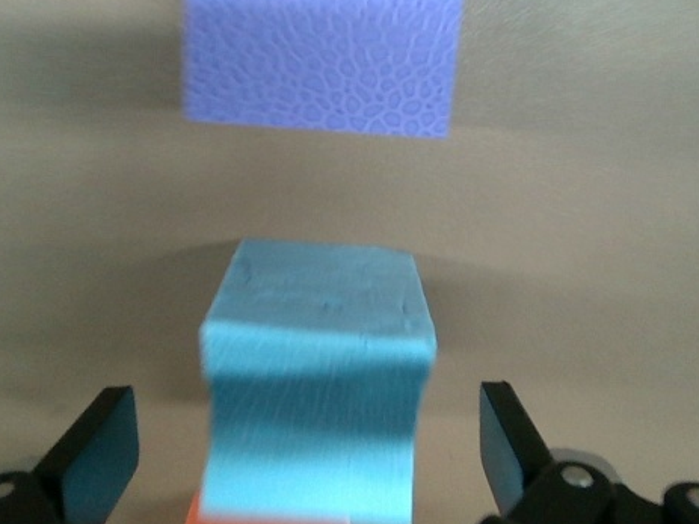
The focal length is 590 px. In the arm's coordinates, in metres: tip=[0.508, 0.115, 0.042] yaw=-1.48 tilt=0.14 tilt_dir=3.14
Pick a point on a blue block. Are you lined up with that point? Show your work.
Blue block: at (319, 348)
Going straight down, the gripper lands at: (309, 397)
Offset right in the image ≈ 0.005 m
Offset up in the image ≈ 0.029 m
Image right, in the arm's axes = (cos(yaw), sin(yaw)) = (cos(-1.48), sin(-1.48)) = (0.091, -0.996)
Image up, in the arm's axes = (-sin(yaw), cos(yaw)) = (0.996, 0.091)
Move = offset right × image right + offset up × image up = 0.005 × (0.091, -0.996) + 0.029 × (0.996, 0.091) = (0.029, -0.002) m
New position = tip + move = (0.508, 0.115) + (0.029, -0.002) = (0.537, 0.113) m
Length of the move = √(0.029² + (-0.002)²) = 0.029 m
Lined up (within 0.02 m)? 0.029 ≥ 0.02, so no
